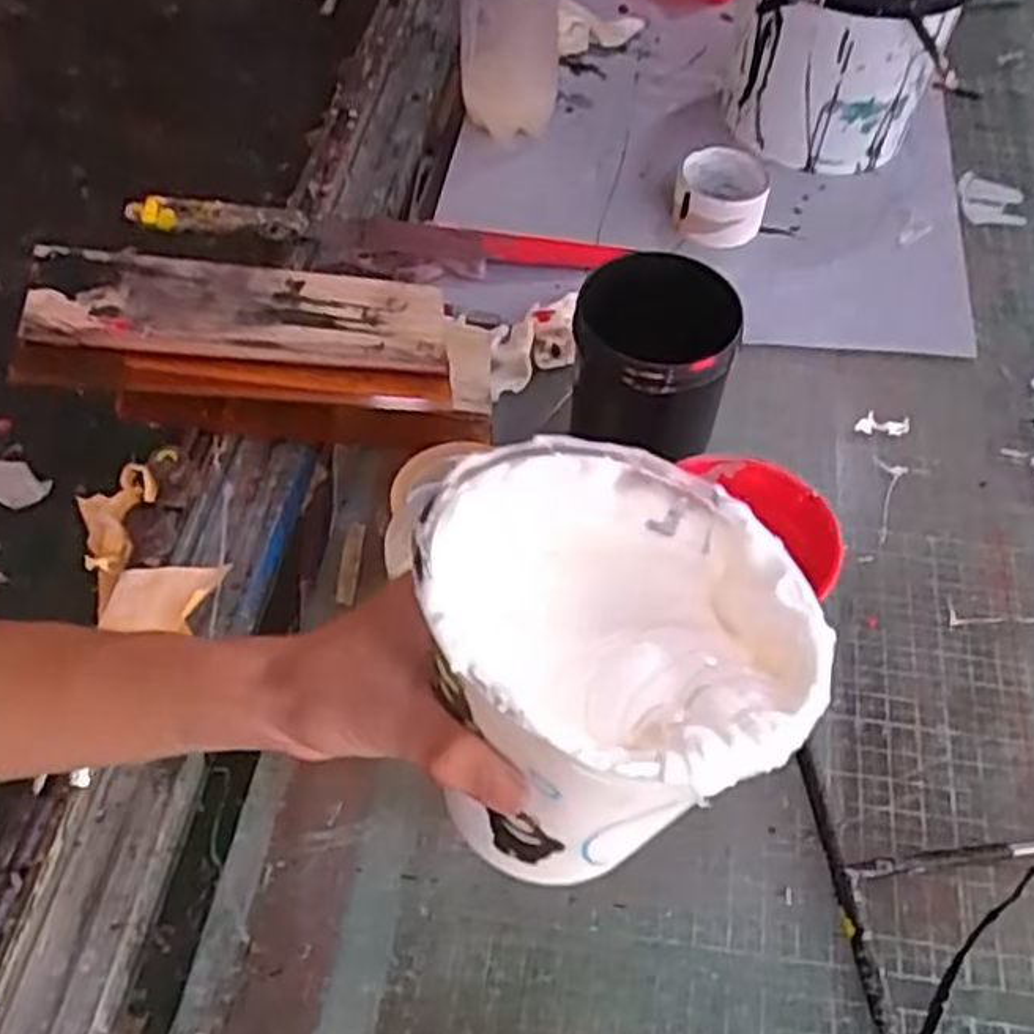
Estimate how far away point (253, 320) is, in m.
0.685
